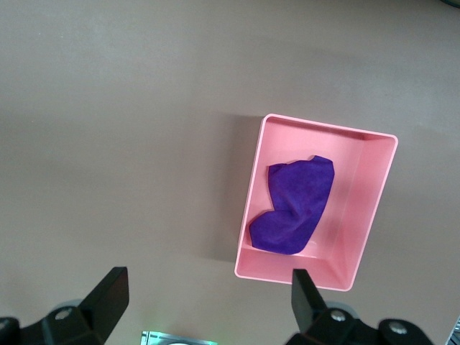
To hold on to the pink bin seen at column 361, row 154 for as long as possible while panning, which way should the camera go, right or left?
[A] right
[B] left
[A]
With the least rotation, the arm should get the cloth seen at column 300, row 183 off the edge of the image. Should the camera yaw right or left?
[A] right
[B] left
[B]
